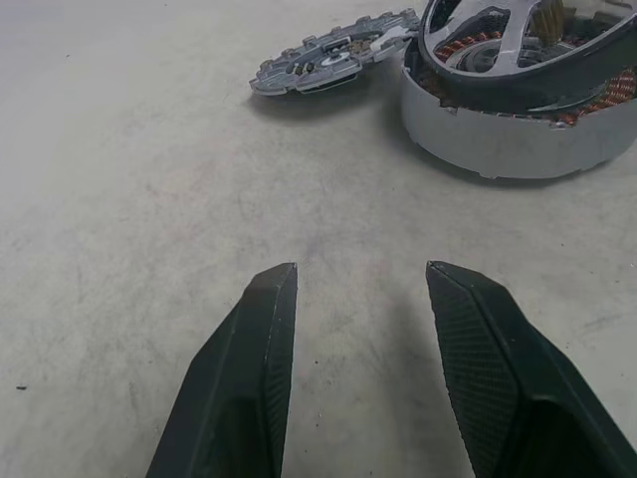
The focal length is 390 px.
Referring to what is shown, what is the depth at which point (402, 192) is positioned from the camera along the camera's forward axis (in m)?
0.130

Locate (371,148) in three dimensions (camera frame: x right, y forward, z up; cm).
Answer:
(2.0, 14.7, 3.4)

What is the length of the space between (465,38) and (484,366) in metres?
0.125

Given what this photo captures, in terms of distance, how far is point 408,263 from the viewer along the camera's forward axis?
11.0cm

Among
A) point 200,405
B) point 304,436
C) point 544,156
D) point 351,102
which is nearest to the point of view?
point 200,405

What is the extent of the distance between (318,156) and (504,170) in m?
0.064

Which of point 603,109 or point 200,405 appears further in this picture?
point 603,109

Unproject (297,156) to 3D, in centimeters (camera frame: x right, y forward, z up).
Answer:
(-0.8, 15.0, 3.2)

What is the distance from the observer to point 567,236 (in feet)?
0.361

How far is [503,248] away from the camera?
0.109 metres

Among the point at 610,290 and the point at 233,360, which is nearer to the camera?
the point at 233,360

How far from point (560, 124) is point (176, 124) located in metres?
0.148

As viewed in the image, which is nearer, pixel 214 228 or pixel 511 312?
pixel 511 312

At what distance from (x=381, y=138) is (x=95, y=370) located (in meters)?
0.120

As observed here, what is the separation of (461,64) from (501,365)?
0.354 feet

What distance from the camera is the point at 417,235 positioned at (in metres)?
0.117

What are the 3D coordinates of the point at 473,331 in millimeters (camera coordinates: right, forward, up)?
(31, 80, -18)

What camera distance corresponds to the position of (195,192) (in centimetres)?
14.4

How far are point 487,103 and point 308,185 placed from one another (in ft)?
0.208

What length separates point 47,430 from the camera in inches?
3.67

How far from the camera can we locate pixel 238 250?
0.124 meters

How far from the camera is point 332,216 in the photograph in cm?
12.8

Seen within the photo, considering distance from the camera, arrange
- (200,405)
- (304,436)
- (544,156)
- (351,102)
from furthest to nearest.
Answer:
1. (351,102)
2. (544,156)
3. (304,436)
4. (200,405)
